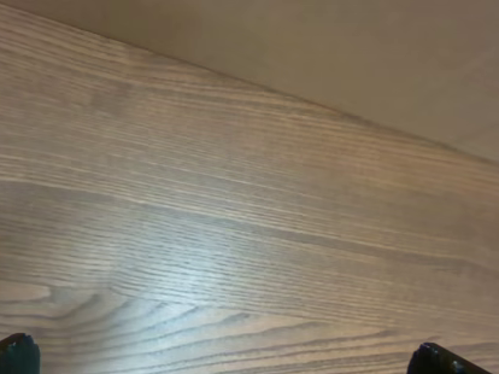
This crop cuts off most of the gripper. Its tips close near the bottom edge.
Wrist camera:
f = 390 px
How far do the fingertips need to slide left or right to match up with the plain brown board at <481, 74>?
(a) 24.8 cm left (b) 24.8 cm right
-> (b) 24.8 cm right
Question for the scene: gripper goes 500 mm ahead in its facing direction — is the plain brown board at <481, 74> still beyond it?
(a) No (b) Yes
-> (a) No
